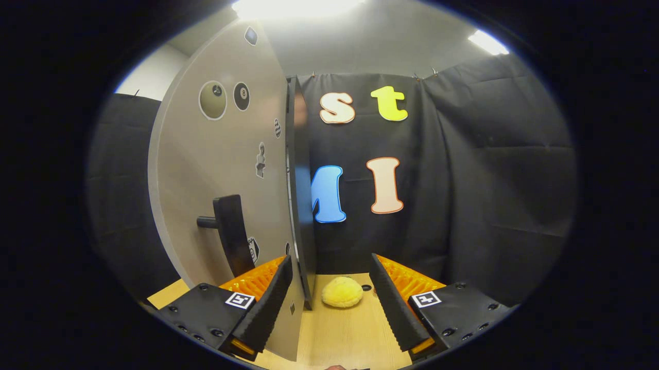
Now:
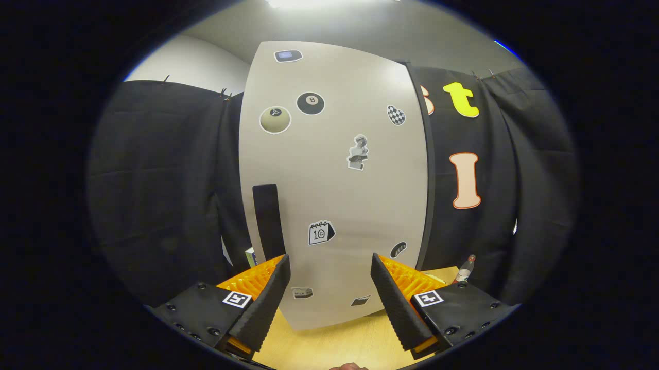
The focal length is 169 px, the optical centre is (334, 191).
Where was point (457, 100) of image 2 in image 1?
[384, 105]
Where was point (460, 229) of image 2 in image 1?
[383, 235]
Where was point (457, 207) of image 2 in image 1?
[376, 212]
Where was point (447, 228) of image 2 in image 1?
[367, 235]
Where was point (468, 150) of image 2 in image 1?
[388, 155]
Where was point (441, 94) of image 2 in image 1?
[367, 99]
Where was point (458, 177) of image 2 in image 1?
[375, 182]
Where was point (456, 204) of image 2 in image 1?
[374, 210]
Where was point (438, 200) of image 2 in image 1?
[353, 205]
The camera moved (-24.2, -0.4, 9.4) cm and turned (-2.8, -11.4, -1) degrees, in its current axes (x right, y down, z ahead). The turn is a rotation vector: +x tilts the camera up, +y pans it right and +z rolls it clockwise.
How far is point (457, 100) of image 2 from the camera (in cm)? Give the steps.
In image 1: (384, 105)
Lens distortion: too large to triangulate
Depth ≈ 60.6 cm
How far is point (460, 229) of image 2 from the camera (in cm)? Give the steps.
In image 1: (383, 235)
Lens distortion: too large to triangulate
Depth ≈ 67.7 cm
